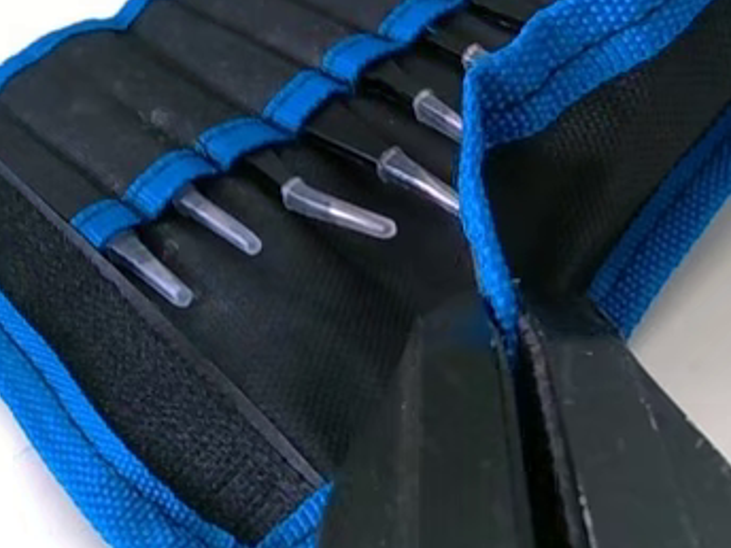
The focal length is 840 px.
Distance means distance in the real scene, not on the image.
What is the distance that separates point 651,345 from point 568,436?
0.076m

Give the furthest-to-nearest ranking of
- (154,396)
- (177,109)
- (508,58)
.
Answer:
(177,109) > (154,396) > (508,58)

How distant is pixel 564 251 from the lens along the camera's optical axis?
0.123 m

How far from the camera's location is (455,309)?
81 mm

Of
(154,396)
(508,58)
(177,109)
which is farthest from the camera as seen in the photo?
(177,109)

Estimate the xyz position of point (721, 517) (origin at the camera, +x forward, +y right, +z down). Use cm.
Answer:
(6.0, 2.6, 1.8)

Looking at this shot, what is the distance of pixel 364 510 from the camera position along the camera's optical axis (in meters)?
0.063

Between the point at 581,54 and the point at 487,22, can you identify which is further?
the point at 487,22

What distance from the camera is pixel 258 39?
0.196 meters

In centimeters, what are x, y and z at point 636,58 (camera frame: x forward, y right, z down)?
(10.6, 3.5, -2.8)

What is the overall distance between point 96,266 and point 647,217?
0.098m

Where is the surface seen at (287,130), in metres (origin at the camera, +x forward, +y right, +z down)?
(0.172, -0.016, -0.030)

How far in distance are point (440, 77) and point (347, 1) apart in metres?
0.039

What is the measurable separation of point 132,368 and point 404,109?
0.249ft

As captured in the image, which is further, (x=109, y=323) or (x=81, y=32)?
(x=81, y=32)

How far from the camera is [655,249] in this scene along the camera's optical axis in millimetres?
138

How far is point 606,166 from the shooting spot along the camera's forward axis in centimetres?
11.7

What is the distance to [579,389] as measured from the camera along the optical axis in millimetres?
70

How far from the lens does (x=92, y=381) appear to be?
0.461 feet

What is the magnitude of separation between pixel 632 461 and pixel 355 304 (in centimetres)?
8.1

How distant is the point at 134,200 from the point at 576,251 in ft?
0.281

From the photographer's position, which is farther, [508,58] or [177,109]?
[177,109]

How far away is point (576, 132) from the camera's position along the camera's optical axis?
0.359 ft
